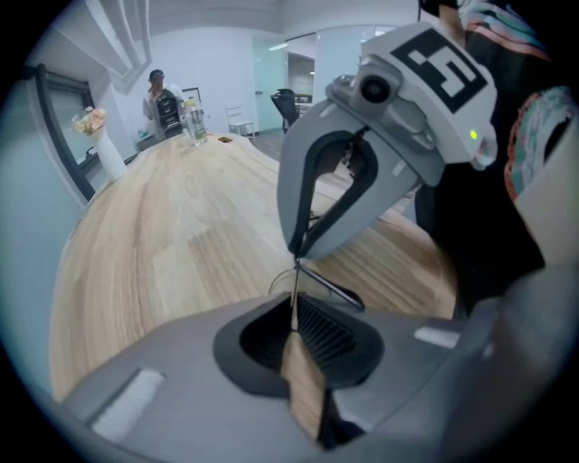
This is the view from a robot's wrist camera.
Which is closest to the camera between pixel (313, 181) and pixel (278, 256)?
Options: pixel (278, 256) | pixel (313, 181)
pixel (313, 181)
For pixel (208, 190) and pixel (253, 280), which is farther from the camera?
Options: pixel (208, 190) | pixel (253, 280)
pixel (208, 190)
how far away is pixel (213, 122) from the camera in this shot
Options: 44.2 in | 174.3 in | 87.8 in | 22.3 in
87.8 in
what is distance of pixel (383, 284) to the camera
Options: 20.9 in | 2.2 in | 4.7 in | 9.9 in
4.7 in
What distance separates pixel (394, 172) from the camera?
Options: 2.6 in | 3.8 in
3.8 in
